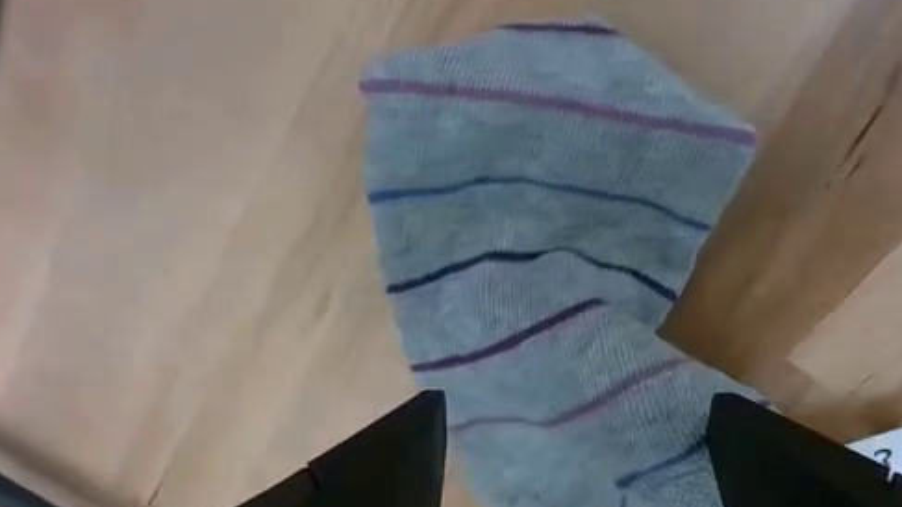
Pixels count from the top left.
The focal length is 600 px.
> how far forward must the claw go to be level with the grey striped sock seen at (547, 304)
0.028 metres
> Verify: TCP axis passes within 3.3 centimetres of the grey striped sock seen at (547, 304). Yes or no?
Yes
